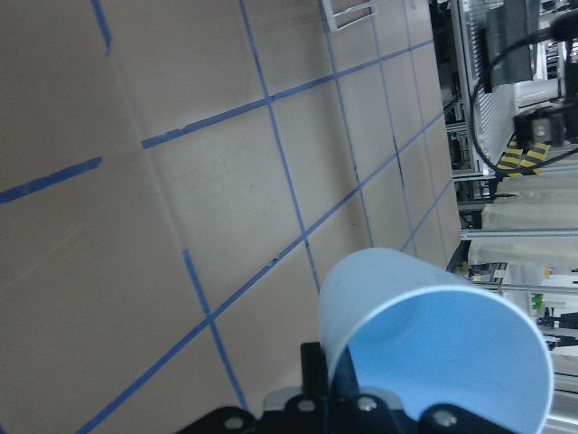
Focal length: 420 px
A string stretched from the spot at pixel <125, 45> to the spot at pixel <247, 217> would measure 28cm.
Between the spot at pixel <425, 18> and the spot at pixel <100, 201>, the one that comes first in depth is the spot at pixel <100, 201>.
The spot at pixel <191, 353> sits 53cm from the camera.
The range from the camera to the spot at pixel <100, 273> is 44cm.
The distance separating the spot at pixel <191, 353> and the spot at pixel <30, 72> is roughly 36cm.
Between the spot at pixel <30, 72> and the spot at pixel <125, 45>, the more distant from the lens is the spot at pixel <125, 45>.
